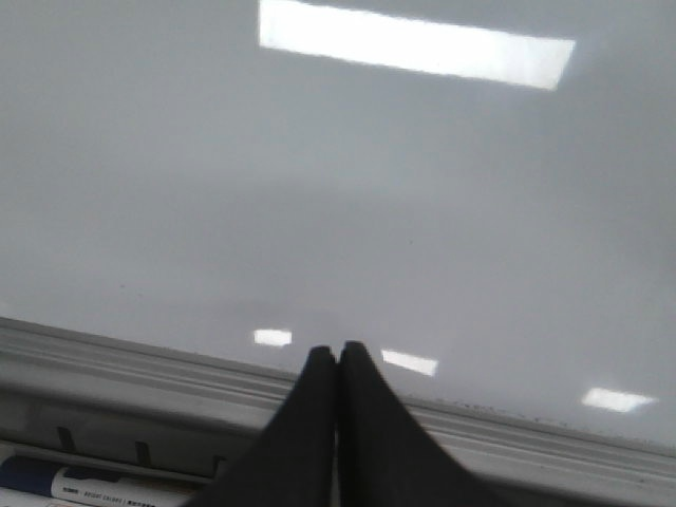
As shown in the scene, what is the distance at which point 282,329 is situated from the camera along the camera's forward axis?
0.156 m

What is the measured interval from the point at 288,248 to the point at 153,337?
0.156 ft

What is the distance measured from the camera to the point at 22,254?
0.156m

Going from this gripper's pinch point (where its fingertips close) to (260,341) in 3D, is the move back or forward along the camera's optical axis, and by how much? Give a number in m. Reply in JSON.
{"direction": "forward", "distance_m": 0.036}

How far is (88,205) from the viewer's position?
0.161 metres

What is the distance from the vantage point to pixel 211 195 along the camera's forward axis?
0.163m

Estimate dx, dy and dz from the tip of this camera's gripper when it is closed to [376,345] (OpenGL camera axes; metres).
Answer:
(0.010, 0.000, -0.042)

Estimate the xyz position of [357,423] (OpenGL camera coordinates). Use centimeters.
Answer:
(0.2, -2.9, -8.2)

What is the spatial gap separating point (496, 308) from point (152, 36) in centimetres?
13.9

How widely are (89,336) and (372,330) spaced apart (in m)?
0.083

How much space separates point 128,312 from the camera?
0.497 ft

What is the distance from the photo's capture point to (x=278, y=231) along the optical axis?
16.4 centimetres

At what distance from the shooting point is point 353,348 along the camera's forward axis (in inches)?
4.34

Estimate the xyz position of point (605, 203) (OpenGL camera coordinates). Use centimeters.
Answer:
(8.7, 1.3, -17.3)

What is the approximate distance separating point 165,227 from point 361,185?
6.3cm

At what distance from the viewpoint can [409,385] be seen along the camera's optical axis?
0.511 ft

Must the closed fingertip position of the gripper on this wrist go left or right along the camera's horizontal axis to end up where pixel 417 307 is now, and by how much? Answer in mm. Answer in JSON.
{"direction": "right", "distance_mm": 24}

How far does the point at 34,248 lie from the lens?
157mm

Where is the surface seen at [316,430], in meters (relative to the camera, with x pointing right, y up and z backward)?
(-0.004, -0.029, -0.080)

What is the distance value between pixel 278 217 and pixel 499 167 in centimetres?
7.3

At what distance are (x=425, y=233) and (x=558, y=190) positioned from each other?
0.047m

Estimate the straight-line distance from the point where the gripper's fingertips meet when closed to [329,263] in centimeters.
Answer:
5.4
